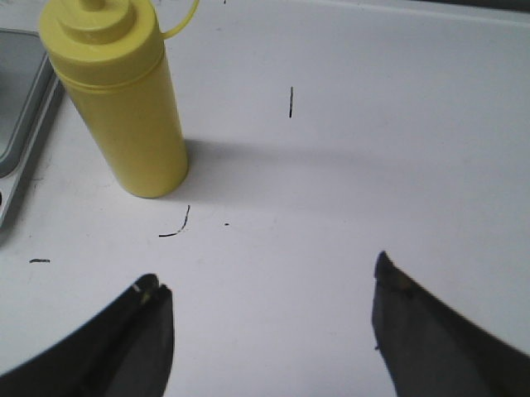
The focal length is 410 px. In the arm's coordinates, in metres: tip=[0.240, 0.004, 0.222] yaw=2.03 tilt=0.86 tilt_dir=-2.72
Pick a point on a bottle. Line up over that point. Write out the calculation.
Bottle: at (103, 45)
Going straight down, the gripper lands at: (261, 370)
Offset right in the image ≈ -0.082 m
Offset up in the image ≈ 0.140 m
Image right, in the arm's axes = (cos(yaw), sin(yaw)) = (cos(2.03), sin(2.03)) = (-0.443, 0.896)
Image up, in the arm's axes = (-sin(yaw), cos(yaw)) = (-0.896, -0.443)
Move = offset right × image right + offset up × image up = -0.082 × (-0.443, 0.896) + 0.140 × (-0.896, -0.443) = (-0.089, -0.135) m
Target = tip + move = (0.240, 0.004) + (-0.089, -0.135) = (0.151, -0.131) m
Distance to move = √((-0.089)² + (-0.135)²) = 0.162 m
Lined up before moving (within 0.02 m)? 0.162 ≥ 0.02, so no
